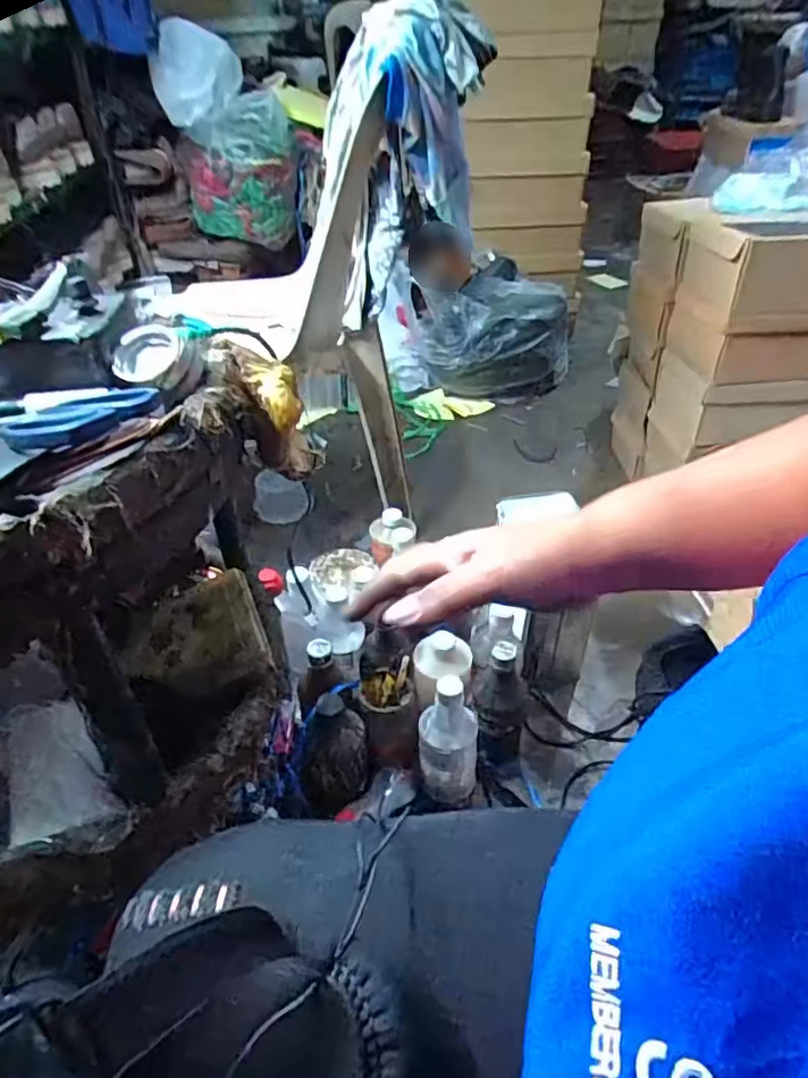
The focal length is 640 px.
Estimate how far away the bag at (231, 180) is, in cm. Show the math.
Edge pixels: (267, 90), (267, 249)
Real size ≈ 38.1 cm
Size in pixels = 249 − 90 = 159 px
Distance from the camera = focal length × real size / size in pixels = 640 × 38.1 / 159 = 153.4 cm
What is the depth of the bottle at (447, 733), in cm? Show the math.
Edge pixels: (447, 674), (447, 807)
Real size ≈ 15.5 cm
Size in pixels = 807 − 674 = 133 px
Distance from the camera = focal length × real size / size in pixels = 640 × 15.5 / 133 = 74.6 cm
